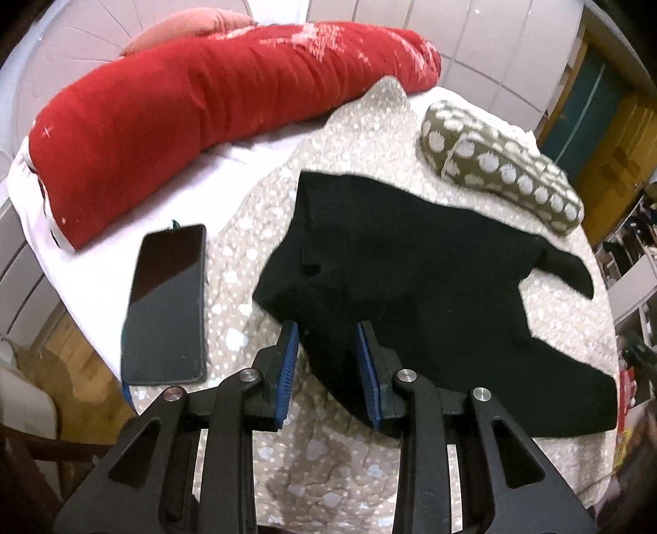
- What's the depth of the beige spotted blanket at (329,473) in this frame? In inches, please. Digits only.
= 5.5
- Who's closer to the camera, point (287,482) or point (376,254)?
= point (287,482)
- Which is further off, the dark phone at (166,304) or the olive spotted cushion at (501,169)?
= olive spotted cushion
